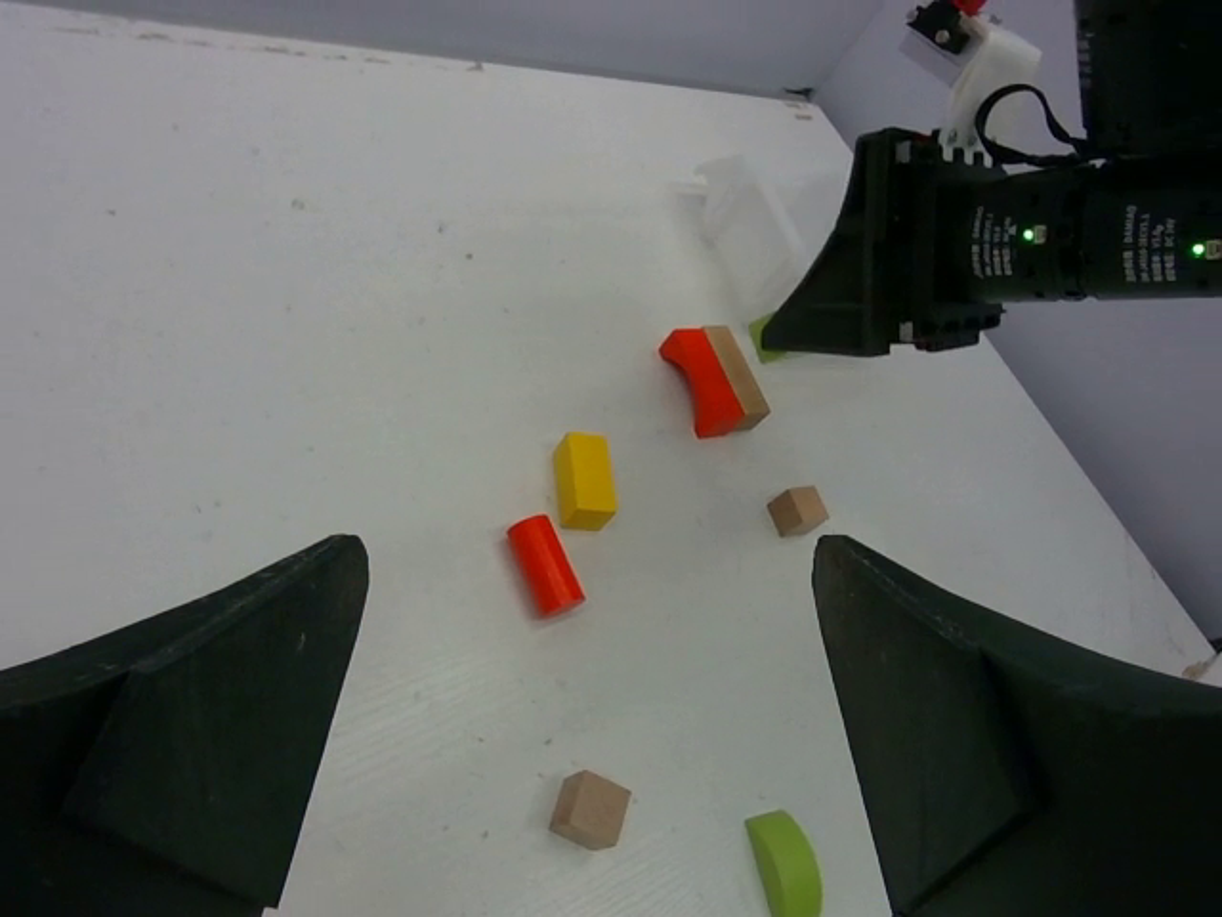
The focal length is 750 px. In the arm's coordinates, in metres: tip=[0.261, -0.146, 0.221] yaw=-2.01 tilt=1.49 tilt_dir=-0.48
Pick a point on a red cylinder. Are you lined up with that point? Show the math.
Red cylinder: pixel (537, 545)
Spot straight below the gripper: (382, 813)
Error right in the picture: about 0.055 m
Error up in the picture: about 0.133 m
Picture right, in the arm's axes = (cos(yaw), sin(yaw)) = (cos(-2.01), sin(-2.01)) = (-0.425, -0.905)
Picture up, in the arm's axes = (-sin(yaw), cos(yaw)) = (0.905, -0.425)
Move = error right * picture right + error up * picture up = 0.055 * (-0.425, -0.905) + 0.133 * (0.905, -0.425) = (0.097, -0.106) m
Goal = tip + move = (0.261, -0.146) + (0.097, -0.106) = (0.358, -0.252) m
Distance to move = sqrt(0.097^2 + (-0.106)^2) = 0.144 m
Lined up (within 0.02 m)? 0.144 >= 0.02, so no
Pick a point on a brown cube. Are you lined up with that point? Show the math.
Brown cube: pixel (592, 807)
Spot straight below the gripper: (382, 813)
Error right in the picture: about 0.089 m
Error up in the picture: about 0.005 m
Picture right, in the arm's axes = (cos(yaw), sin(yaw)) = (cos(-2.01), sin(-2.01)) = (-0.425, -0.905)
Picture up, in the arm's axes = (-sin(yaw), cos(yaw)) = (0.905, -0.425)
Move = error right * picture right + error up * picture up = 0.089 * (-0.425, -0.905) + 0.005 * (0.905, -0.425) = (-0.033, -0.083) m
Goal = tip + move = (0.261, -0.146) + (-0.033, -0.083) = (0.228, -0.229) m
Distance to move = sqrt((-0.033)^2 + (-0.083)^2) = 0.089 m
Lined up (within 0.02 m)? 0.089 >= 0.02, so no
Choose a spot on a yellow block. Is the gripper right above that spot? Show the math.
Yellow block: pixel (583, 457)
Spot straight below the gripper: (382, 813)
Error right in the picture: about 0.077 m
Error up in the picture: about 0.194 m
Picture right, in the arm's axes = (cos(yaw), sin(yaw)) = (cos(-2.01), sin(-2.01)) = (-0.425, -0.905)
Picture up, in the arm's axes = (-sin(yaw), cos(yaw)) = (0.905, -0.425)
Move = error right * picture right + error up * picture up = 0.077 * (-0.425, -0.905) + 0.194 * (0.905, -0.425) = (0.143, -0.152) m
Goal = tip + move = (0.261, -0.146) + (0.143, -0.152) = (0.404, -0.298) m
Distance to move = sqrt(0.143^2 + (-0.152)^2) = 0.209 m
Lined up (within 0.02 m)? 0.209 >= 0.02, so no
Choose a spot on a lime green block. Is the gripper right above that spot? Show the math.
Lime green block: pixel (787, 864)
Spot straight below the gripper: (382, 813)
Error right in the picture: about 0.200 m
Error up in the picture: about -0.010 m
Picture right, in the arm's axes = (cos(yaw), sin(yaw)) = (cos(-2.01), sin(-2.01)) = (-0.425, -0.905)
Picture up, in the arm's axes = (-sin(yaw), cos(yaw)) = (0.905, -0.425)
Move = error right * picture right + error up * picture up = 0.200 * (-0.425, -0.905) + (-0.010) * (0.905, -0.425) = (-0.094, -0.177) m
Goal = tip + move = (0.261, -0.146) + (-0.094, -0.177) = (0.167, -0.323) m
Distance to move = sqrt((-0.094)^2 + (-0.177)^2) = 0.200 m
Lined up (within 0.02 m)? 0.200 >= 0.02, so no
